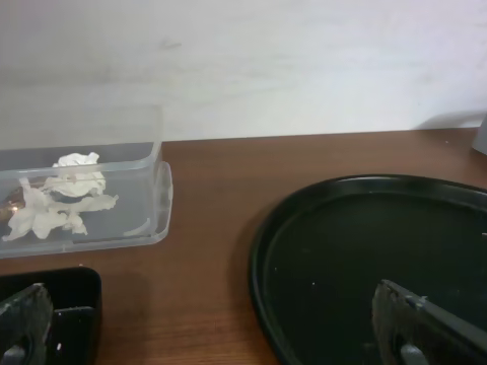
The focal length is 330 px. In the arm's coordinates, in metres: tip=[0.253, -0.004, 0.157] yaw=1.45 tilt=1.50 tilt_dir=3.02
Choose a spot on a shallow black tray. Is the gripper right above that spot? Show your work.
Shallow black tray: at (435, 234)
Where the gripper would land: below the image
Offset right in the image ≈ 0.251 m
Offset up in the image ≈ 0.234 m
Image right, in the arm's axes = (cos(yaw), sin(yaw)) = (cos(1.45), sin(1.45)) = (0.121, 0.993)
Image up, in the arm's axes = (-sin(yaw), cos(yaw)) = (-0.993, 0.121)
Move = offset right × image right + offset up × image up = 0.251 × (0.121, 0.993) + 0.234 × (-0.993, 0.121) = (-0.202, 0.278) m
Target = tip + move = (0.253, -0.004) + (-0.202, 0.278) = (0.051, 0.274) m
Length of the move = √((-0.202)² + 0.278²) = 0.344 m
Lined up (within 0.02 m)? 0.344 ≥ 0.02, so no
